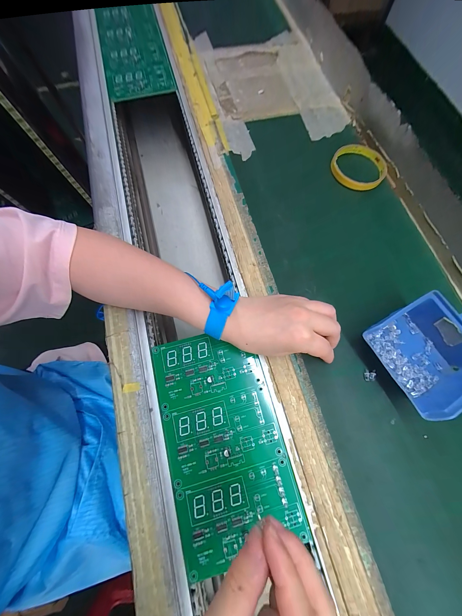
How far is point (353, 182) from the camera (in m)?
0.33
